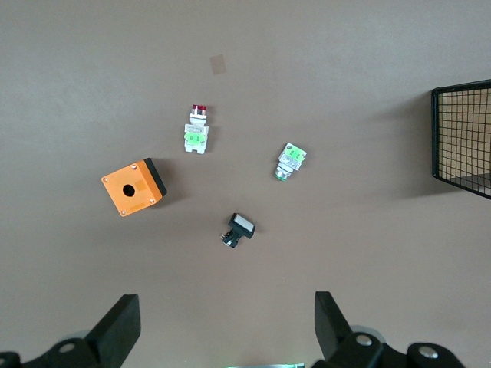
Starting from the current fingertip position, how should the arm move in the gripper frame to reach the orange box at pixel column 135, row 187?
Left: 18.2 centimeters, up: 3.2 centimeters, forward: 34.4 centimeters.

